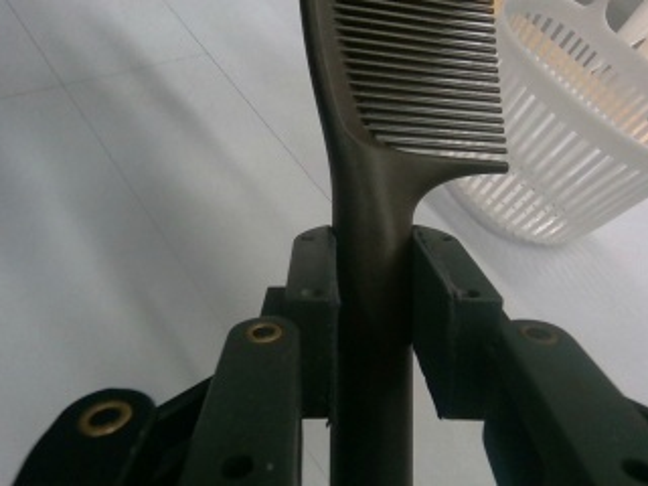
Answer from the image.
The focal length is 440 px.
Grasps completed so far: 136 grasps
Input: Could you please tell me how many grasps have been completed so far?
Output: So far, 136 grasps have been completed.
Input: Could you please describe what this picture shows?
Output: A black robotic gripper holds a dark comb by its handle above a pale surface, with a white slotted plastic basket at the upper right.
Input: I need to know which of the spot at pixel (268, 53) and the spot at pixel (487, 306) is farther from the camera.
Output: the spot at pixel (268, 53)
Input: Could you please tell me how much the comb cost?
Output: Sorry, the photo can't show its price.
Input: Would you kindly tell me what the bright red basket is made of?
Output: The basket is actually white; it looks like plastic.
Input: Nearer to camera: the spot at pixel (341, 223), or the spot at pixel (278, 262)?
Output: the spot at pixel (341, 223)
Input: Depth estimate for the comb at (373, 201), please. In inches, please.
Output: 3.3 in
